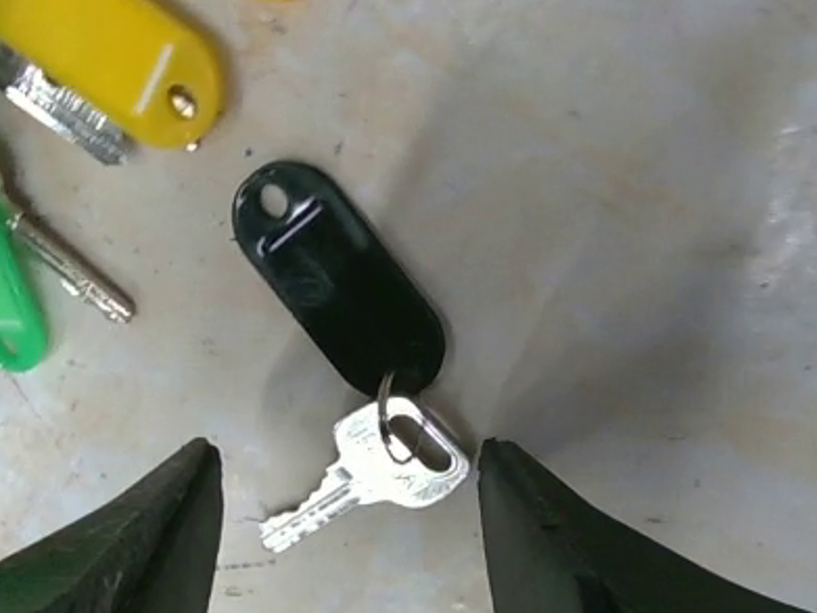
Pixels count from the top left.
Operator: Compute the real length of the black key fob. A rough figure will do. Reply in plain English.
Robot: From one end to the other, the black key fob is roughly 5 cm.
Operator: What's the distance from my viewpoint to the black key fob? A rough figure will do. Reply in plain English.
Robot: The camera is separated from the black key fob by 14 cm.
